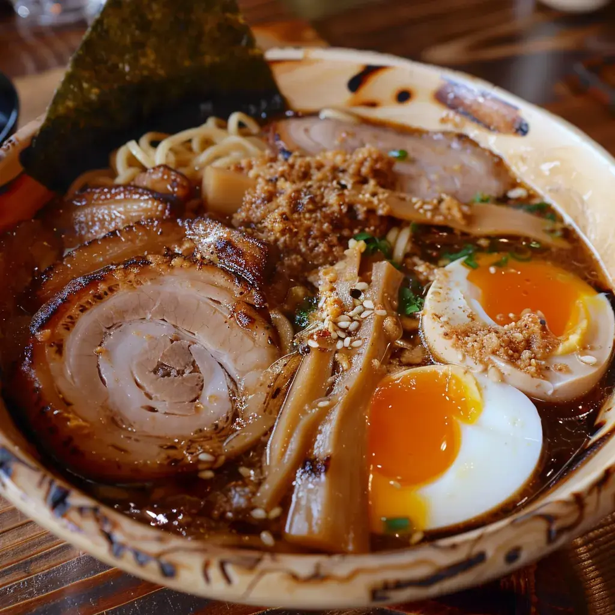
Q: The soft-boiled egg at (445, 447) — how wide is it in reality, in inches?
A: 1.7 in
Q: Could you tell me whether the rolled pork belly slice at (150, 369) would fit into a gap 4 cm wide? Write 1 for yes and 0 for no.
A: 0
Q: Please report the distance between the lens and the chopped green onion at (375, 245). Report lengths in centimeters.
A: 26.9 cm
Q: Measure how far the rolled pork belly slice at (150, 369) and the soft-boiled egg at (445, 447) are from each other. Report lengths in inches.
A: 3.2 in
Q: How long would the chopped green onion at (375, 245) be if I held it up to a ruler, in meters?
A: 0.014 m
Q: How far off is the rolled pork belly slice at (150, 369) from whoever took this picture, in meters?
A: 0.223 m
